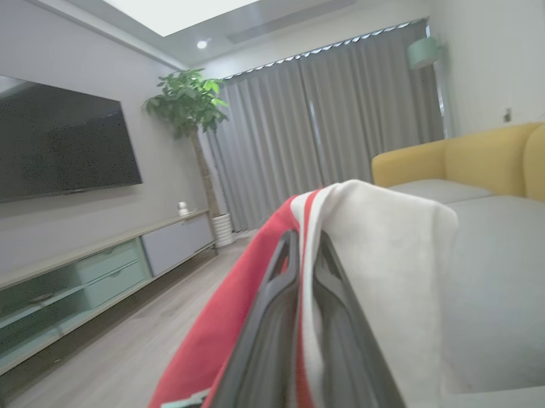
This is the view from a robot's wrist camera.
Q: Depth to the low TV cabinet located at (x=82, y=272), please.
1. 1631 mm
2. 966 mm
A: 1
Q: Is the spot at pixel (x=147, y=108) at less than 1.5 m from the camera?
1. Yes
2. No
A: 2
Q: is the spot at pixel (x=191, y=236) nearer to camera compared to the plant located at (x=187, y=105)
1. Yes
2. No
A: 1
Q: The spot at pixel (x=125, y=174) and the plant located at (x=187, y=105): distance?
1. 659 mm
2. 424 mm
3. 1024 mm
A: 3
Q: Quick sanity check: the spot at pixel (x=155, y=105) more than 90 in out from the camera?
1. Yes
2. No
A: 1
